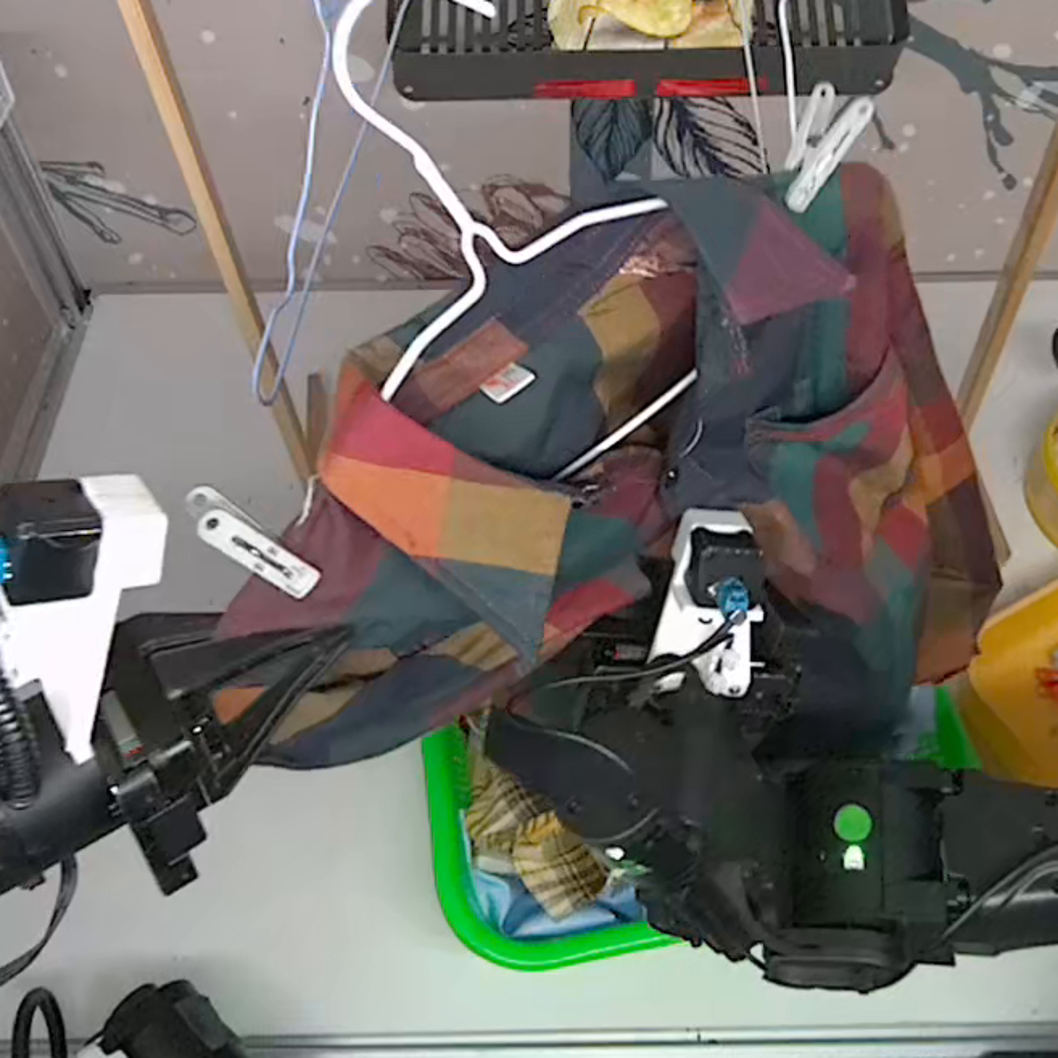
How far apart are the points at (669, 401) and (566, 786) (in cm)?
17.1
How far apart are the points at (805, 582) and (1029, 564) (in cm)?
50.8
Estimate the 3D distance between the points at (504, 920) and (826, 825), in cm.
36.2
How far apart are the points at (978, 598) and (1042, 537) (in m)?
0.24
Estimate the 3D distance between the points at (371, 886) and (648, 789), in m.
0.47
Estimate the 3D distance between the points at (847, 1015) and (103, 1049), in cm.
47.3
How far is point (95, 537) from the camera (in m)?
0.37
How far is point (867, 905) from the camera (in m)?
0.47
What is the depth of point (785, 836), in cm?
52.1
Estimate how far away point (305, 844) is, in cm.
87.7
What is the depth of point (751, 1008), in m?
0.79
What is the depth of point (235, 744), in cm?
45.1
